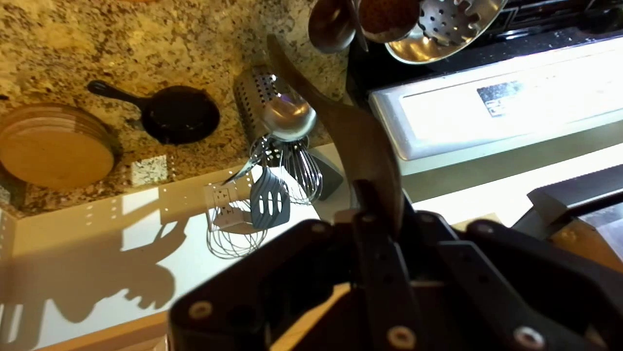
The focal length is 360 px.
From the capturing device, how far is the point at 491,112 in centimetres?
74.1

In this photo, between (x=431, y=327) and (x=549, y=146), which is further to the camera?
(x=549, y=146)

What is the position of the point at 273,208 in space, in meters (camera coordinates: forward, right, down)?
(0.731, -0.082, 0.067)

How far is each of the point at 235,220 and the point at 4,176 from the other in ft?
1.596

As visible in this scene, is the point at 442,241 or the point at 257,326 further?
the point at 442,241

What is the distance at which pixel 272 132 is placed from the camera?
57.3cm

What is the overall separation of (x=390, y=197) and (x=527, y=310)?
0.067 metres

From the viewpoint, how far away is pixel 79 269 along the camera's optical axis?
27.95 inches

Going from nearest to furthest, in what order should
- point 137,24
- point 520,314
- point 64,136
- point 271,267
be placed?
1. point 520,314
2. point 271,267
3. point 137,24
4. point 64,136

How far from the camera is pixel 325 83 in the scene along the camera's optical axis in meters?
0.842

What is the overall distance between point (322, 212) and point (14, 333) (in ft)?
1.998

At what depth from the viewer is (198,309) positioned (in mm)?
83

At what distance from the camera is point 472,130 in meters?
0.716

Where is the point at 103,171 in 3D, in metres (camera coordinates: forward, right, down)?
(0.771, -0.452, -0.010)

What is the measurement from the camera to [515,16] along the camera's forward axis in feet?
2.710

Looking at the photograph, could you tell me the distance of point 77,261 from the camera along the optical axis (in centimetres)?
71.9

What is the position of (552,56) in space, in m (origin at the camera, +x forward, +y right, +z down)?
(0.832, 0.555, -0.279)

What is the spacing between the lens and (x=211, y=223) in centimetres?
74.5

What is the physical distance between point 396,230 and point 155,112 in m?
0.726

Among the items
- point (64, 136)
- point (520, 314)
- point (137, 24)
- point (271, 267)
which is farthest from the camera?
point (64, 136)

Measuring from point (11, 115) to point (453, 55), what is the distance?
2.940ft

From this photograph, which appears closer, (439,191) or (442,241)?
(442,241)
